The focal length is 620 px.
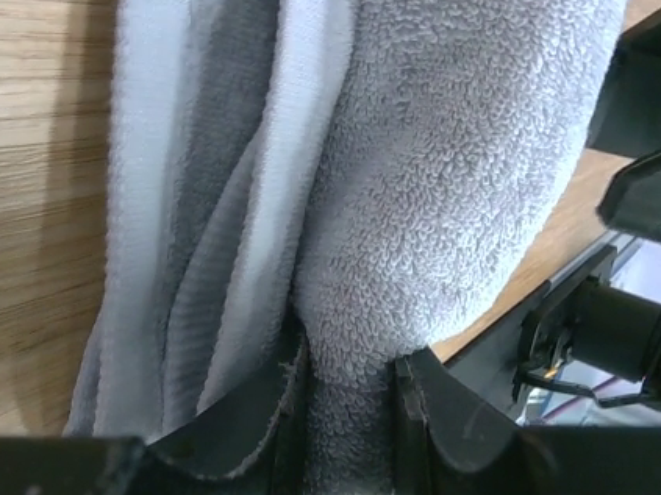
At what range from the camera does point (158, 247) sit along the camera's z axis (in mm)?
122

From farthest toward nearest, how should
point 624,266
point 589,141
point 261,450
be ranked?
1. point 624,266
2. point 589,141
3. point 261,450

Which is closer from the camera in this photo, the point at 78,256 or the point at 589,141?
the point at 78,256

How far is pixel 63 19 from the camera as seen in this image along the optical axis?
9.9 centimetres

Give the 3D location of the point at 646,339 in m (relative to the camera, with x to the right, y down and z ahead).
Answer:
(0.221, 0.065, 0.414)

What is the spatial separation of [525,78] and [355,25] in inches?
1.41

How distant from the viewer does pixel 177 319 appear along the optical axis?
13.1 centimetres

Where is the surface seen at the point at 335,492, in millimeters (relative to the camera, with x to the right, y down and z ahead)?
(1, 50, 124)

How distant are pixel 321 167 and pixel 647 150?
0.137m

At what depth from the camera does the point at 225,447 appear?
73 mm

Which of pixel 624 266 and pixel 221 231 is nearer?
pixel 221 231

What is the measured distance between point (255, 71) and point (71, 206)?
4.5 centimetres

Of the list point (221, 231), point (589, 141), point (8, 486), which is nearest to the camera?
point (8, 486)

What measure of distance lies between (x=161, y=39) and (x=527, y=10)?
0.216 ft

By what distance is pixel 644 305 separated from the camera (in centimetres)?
42.9

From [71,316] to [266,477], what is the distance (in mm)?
58

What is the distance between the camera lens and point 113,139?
0.111 metres

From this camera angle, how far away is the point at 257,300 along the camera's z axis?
12.2cm

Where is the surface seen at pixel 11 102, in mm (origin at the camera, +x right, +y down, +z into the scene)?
(-49, -22, 97)

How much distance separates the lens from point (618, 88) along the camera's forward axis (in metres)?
0.196

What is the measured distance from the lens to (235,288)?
0.119 meters

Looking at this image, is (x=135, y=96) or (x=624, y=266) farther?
(x=624, y=266)
